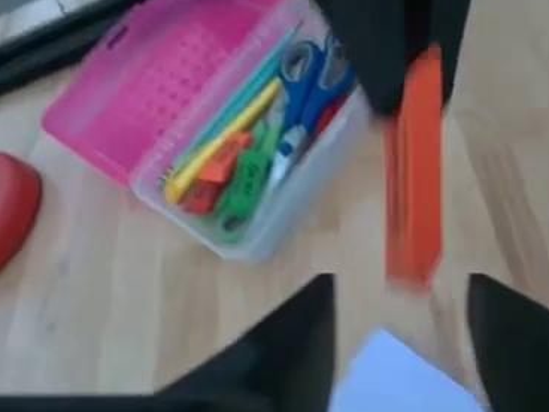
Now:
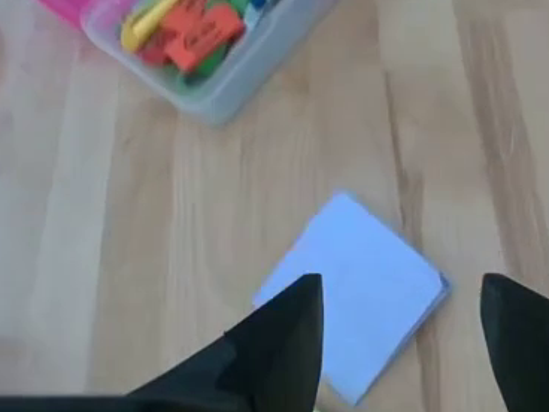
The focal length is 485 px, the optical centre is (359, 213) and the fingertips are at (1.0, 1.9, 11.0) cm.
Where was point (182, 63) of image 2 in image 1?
[220, 211]
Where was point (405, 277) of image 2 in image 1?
[448, 408]
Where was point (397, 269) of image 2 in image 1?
[442, 405]
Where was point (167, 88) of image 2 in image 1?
[207, 236]
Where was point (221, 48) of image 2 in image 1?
[254, 195]
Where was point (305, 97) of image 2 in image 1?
[335, 235]
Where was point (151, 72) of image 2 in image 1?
[191, 222]
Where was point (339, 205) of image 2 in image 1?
[380, 341]
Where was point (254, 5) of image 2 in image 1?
[282, 152]
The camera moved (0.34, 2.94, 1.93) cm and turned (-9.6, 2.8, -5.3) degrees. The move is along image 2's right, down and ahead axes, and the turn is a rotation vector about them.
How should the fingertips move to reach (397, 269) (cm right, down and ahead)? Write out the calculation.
Match in image 1: (442, 405)
Lens distortion: small
With the camera's turn undone = (442, 405) rotated by (9.6, -2.8, 5.3) degrees = (401, 321)
Disparity in y = 321 - 269 = 52 px
Pixels from centre = 321 - 213 = 108 px
Depth = (focal length · move down - pixels from centre · move ahead) / disparity = (485 · 2.94 - 108 · 1.93) / 52 = (1425.9 - 208.44) / 52 = 1217.46 / 52 = 23.4 cm
Right of the camera = (x - centre x) · depth / focal length = (397 - 359) · 23.4 / 485 = 1.8 cm
Down from the camera = (y - centre y) · depth / focal length = (269 - 213) · 23.4 / 485 = 2.7 cm
From the fingertips = (right, down, depth) - fingertips = (1.8, 2.7, 23.4) - (1.0, 1.9, 11.0) = (0.8, 0.8, 12.4) cm
Between the fingers? no
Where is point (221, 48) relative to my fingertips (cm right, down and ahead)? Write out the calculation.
Match in image 1: (254, 195)
Lens distortion: small
With the camera's turn undone = (254, 195) rotated by (9.6, -2.8, 5.3) degrees = (232, 101)
Disparity in y = 101 - 48 = 53 px
Pixels from centre = 101 - 213 = -112 px
Depth = (focal length · move down - pixels from centre · move ahead) / disparity = (485 · 2.94 - (-112) · 1.93) / 53 = (1425.9 - (-216.16)) / 53 = 1642.06 / 53 = 31.0 cm
Right of the camera = (x - centre x) · depth / focal length = (221 - 359) · 31.0 / 485 = -8.8 cm
Down from the camera = (y - centre y) · depth / focal length = (48 - 213) · 31.0 / 485 = -10.5 cm
From the fingertips = (right, down, depth) - fingertips = (-8.8, -10.5, 31.0) - (1.0, 1.9, 11.0) = (-9.8, -12.4, 20.0) cm
Between the fingers? no
